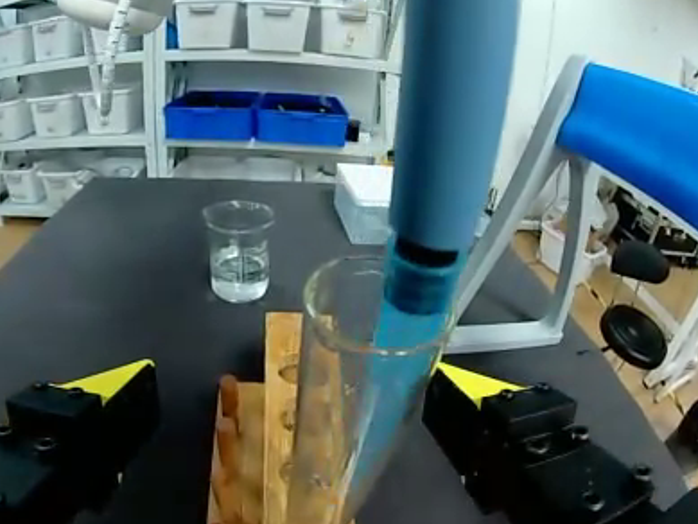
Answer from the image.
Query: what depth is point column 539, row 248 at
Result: 2.36 m
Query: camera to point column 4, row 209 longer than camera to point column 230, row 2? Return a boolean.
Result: true
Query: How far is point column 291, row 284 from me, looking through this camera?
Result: 0.40 m
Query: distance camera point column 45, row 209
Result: 1.62 m
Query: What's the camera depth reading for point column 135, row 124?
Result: 1.61 m
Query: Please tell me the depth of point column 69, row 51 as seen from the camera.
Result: 1.26 m
